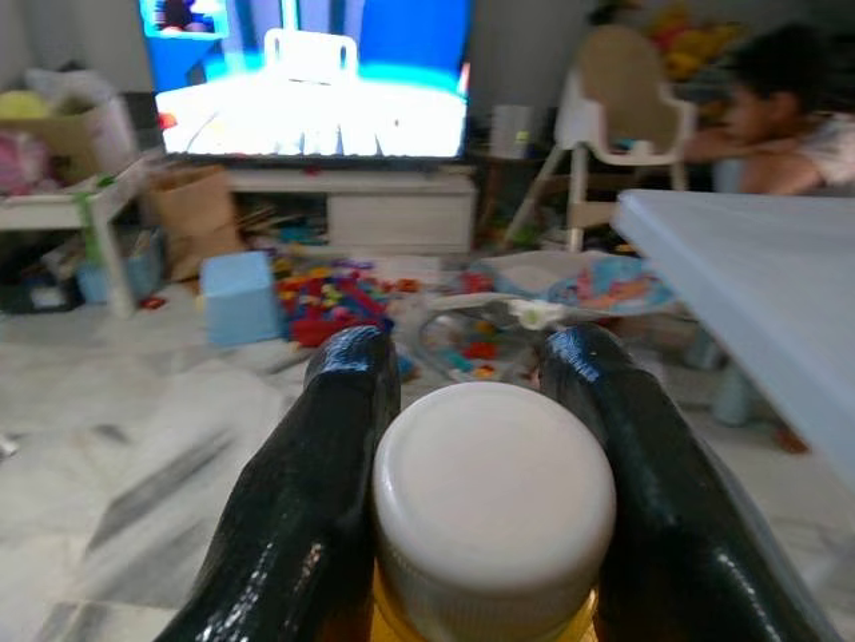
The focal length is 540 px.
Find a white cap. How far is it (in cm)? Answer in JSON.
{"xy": [493, 487], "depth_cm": 6.2}
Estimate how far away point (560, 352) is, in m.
0.09
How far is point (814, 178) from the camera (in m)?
1.03
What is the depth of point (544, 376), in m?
0.10
